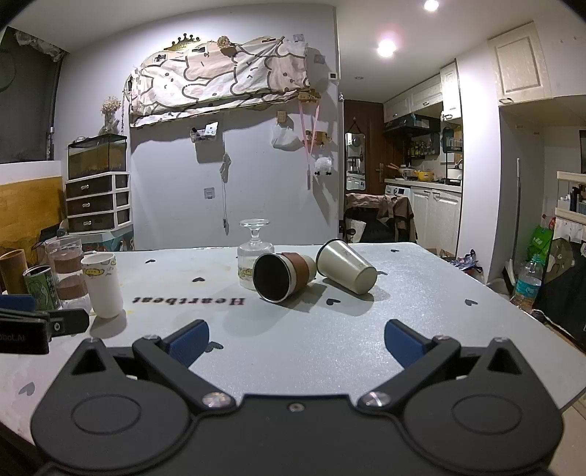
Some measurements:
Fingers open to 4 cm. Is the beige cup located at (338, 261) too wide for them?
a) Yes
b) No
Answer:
a
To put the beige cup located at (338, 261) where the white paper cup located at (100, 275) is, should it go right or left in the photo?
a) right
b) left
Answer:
b
